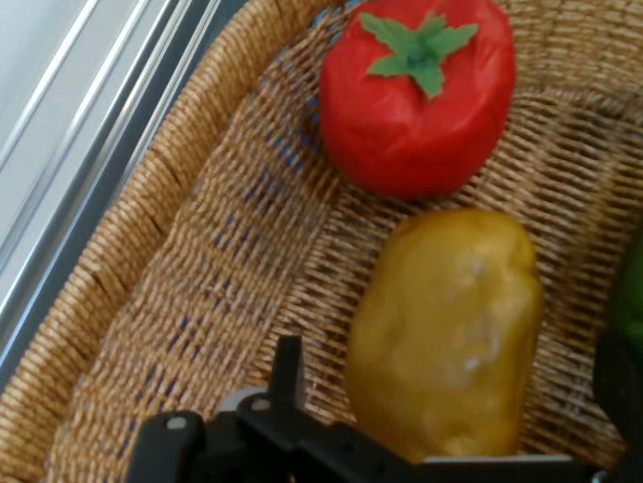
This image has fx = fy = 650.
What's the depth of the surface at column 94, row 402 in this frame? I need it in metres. 0.215
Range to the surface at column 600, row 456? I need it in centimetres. 22.7
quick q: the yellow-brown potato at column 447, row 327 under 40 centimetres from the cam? Yes
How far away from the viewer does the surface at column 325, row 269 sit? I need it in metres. 0.264
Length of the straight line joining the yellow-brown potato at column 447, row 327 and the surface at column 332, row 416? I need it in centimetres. 7.0
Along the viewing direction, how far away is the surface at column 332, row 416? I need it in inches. 9.5
